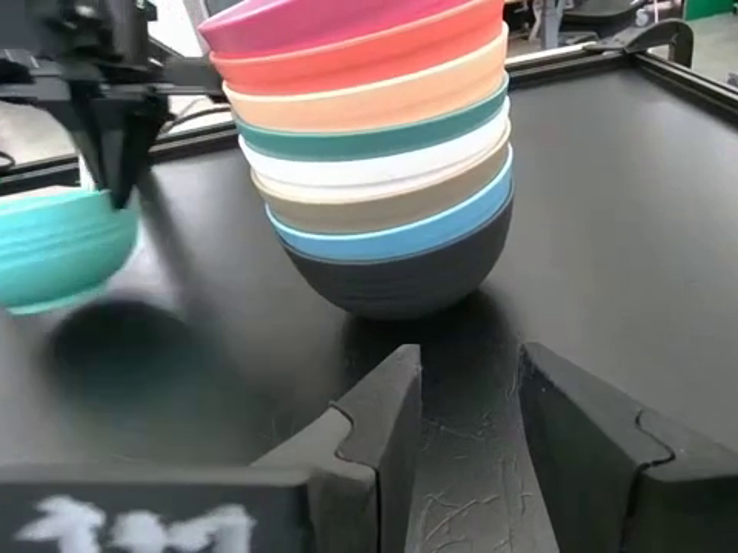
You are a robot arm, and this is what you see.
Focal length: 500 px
camera-nearest of the surface at [156, 357] and the surface at [486, 512] = surface at [486, 512]
sensor-to-surface at [94, 223] distance (cm) = 36.3
further back: the surface at [422, 450] or the surface at [578, 197] = surface at [578, 197]
the surface at [494, 131] compared to the surface at [185, 311], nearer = surface at [494, 131]
3D dist the surface at [578, 197] to the surface at [185, 311] (cm) = 33.8
